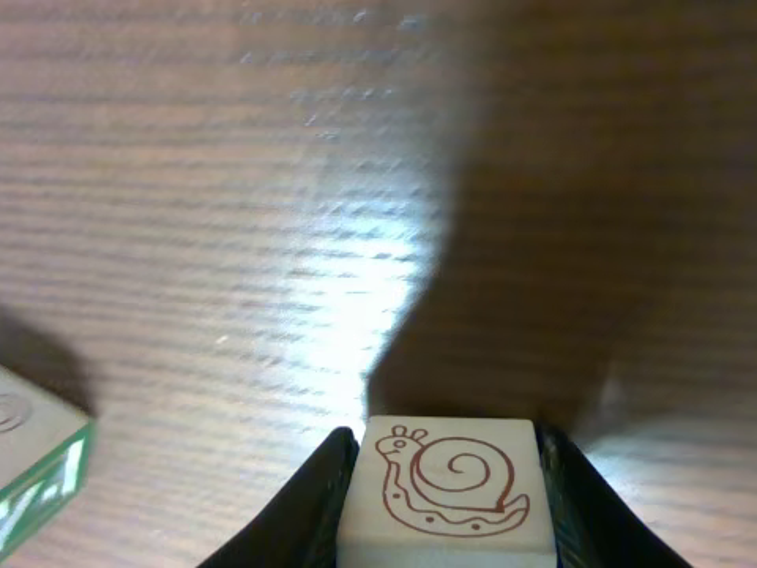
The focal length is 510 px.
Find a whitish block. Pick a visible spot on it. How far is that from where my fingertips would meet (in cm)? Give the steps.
Where the fingertips would meet: pixel (435, 470), depth ≈ 9.5 cm
Whitish block: pixel (447, 507), depth ≈ 7.5 cm
Forward = object depth − fingertip depth = 7.5 − 9.5 = -2.0 cm
Right of the fingertips ≈ 0.2 cm
Down from the fingertips ≈ -0.2 cm
Distance = √(forward² + right² + down²) = √((-2.0)² + 0.2² + (-0.2)²) = 2.0 cm
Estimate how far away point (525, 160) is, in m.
0.08
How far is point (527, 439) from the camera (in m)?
0.09
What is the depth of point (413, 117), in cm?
7.7
